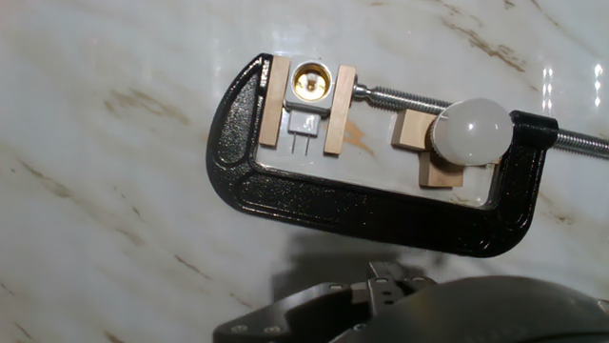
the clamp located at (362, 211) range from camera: 38.3 cm
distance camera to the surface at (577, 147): 39.1 cm
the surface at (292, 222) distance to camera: 38.2 cm
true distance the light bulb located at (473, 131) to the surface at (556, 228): 16.9 cm
